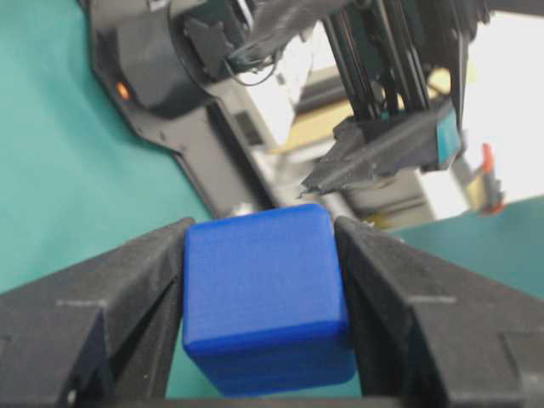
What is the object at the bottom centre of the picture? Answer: It is a blue cube with rounded edges.
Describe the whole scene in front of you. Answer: A blue cube sits between the dark fingers at the bottom of the view, above a teal surface. Behind it, a dark and grey robotic arm with cables stretches across the upper part of the picture. The background is blurry, with some pale and yellowish shapes.
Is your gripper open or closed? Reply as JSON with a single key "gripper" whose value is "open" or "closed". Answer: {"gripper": "open"}
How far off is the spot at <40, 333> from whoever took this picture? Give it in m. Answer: 0.081m
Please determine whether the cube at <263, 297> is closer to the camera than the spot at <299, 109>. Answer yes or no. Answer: Yes
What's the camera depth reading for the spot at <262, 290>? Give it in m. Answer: 0.124m
